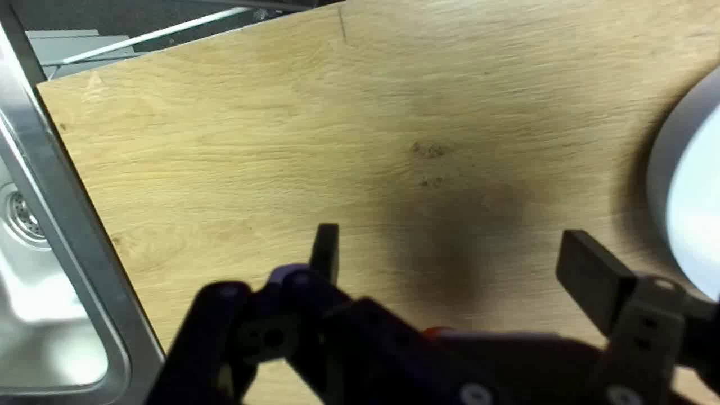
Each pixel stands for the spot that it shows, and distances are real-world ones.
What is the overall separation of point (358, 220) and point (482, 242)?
0.107 meters

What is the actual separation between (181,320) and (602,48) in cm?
46.4

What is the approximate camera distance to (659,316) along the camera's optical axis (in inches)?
3.70

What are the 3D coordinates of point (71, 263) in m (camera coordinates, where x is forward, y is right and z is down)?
(0.456, -0.323, 0.067)

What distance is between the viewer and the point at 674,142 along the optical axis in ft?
0.844

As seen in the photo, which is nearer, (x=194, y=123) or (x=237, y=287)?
(x=237, y=287)

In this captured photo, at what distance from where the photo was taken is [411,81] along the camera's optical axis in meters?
0.308

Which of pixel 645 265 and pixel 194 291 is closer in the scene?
pixel 645 265

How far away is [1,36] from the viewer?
36.3 cm

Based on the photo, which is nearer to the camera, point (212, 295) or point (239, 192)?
point (212, 295)

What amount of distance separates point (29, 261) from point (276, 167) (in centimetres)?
44.3

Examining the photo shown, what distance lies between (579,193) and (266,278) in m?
0.288

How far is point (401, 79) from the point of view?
0.308 metres

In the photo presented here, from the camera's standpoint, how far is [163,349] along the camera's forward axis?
47.7cm

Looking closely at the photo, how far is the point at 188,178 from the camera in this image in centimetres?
38.0

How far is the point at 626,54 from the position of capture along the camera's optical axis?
27.4cm

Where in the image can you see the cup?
[433, 331]

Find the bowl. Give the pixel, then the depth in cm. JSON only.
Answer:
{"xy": [666, 175], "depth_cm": 25.9}

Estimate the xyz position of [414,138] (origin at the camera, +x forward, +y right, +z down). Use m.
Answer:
(0.323, 0.039, -0.051)
